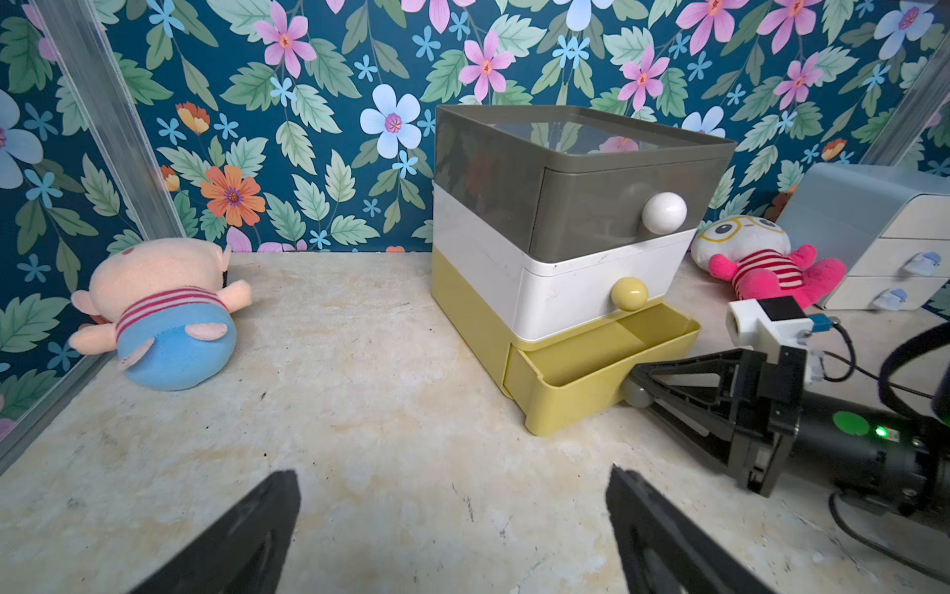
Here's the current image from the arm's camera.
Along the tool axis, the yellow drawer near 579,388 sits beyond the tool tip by 15 cm.
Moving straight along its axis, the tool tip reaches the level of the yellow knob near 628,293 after 19 cm.
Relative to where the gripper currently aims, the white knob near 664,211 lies 15 cm right and 3 cm up.
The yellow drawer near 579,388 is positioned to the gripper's right.
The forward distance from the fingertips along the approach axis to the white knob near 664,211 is 18 cm.
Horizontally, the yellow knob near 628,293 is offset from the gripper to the right.
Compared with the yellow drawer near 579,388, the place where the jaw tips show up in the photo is lower.
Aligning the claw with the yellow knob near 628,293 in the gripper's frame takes 14 cm right and 4 cm down.
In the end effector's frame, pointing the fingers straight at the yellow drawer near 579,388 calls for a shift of 10 cm right and 10 cm down.
